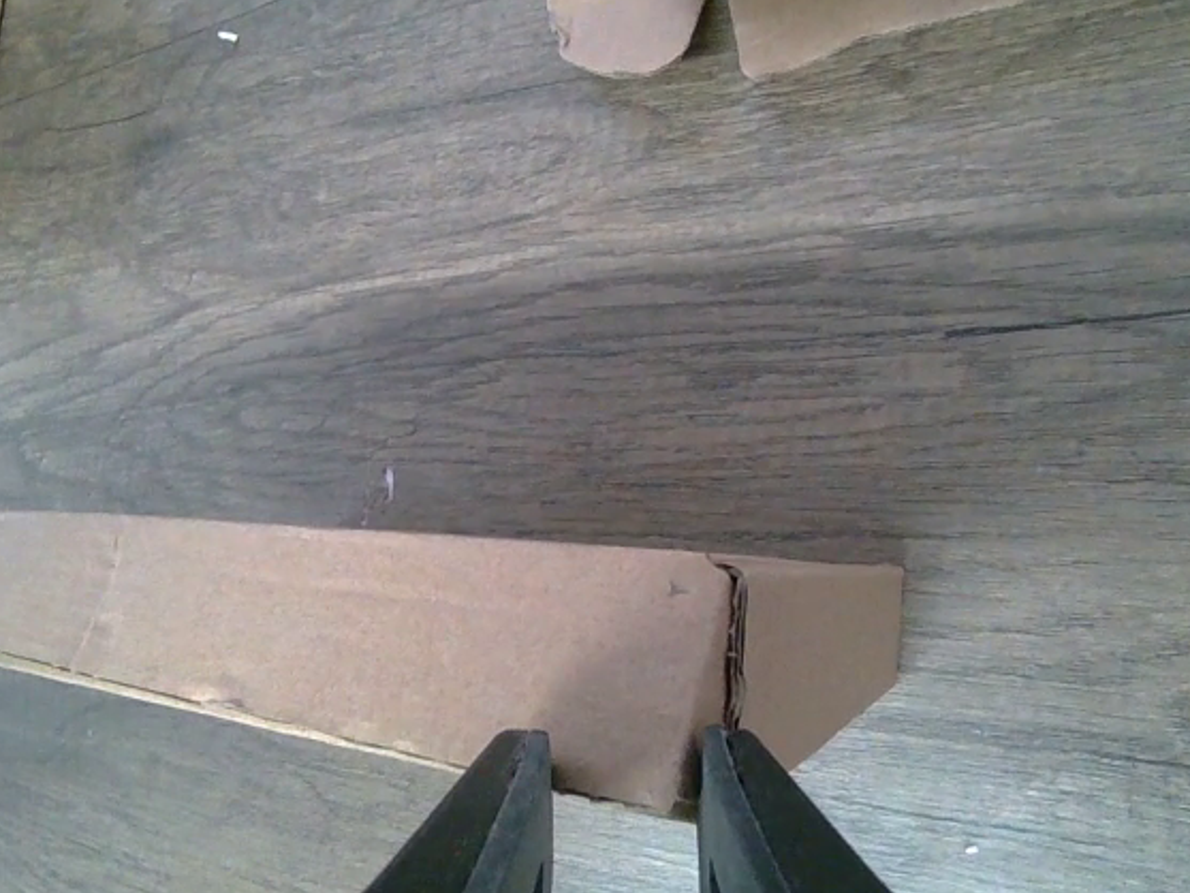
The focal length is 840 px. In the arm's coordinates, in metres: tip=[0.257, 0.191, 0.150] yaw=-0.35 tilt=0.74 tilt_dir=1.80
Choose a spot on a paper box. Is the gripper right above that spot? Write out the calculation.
Paper box: at (622, 20)
Spot straight below the gripper: (625, 779)
Error right in the picture ≈ -0.062 m
Error up in the picture ≈ 0.204 m
Picture right, in the arm's axes = (cos(yaw), sin(yaw)) = (cos(-0.35), sin(-0.35)) = (0.939, -0.343)
Picture up, in the arm's axes = (-sin(yaw), cos(yaw)) = (0.343, 0.939)
Move = error right × picture right + error up × picture up = -0.062 × (0.939, -0.343) + 0.204 × (0.343, 0.939) = (0.012, 0.213) m
Target = tip + move = (0.257, 0.191) + (0.012, 0.213) = (0.269, 0.404) m
Distance to move = √(0.012² + 0.213²) = 0.213 m
Lined up (within 0.02 m)? 0.213 ≥ 0.02, so no
